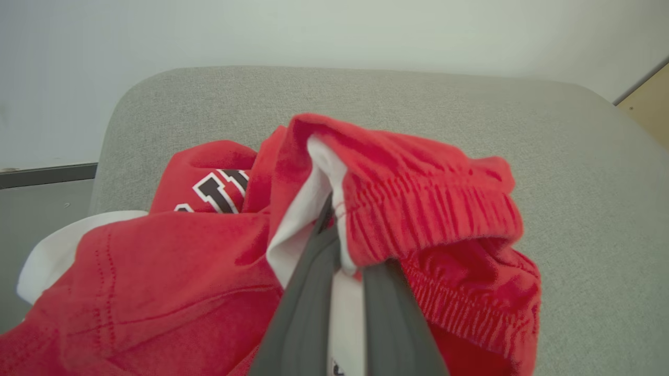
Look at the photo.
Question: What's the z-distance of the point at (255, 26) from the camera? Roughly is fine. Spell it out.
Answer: three hundred eighty-two millimetres

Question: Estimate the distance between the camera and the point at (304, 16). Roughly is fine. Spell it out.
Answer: three hundred eighty-three millimetres

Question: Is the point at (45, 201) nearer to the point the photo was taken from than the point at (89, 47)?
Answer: no

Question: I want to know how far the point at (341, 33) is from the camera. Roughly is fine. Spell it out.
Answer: four hundred seventeen millimetres

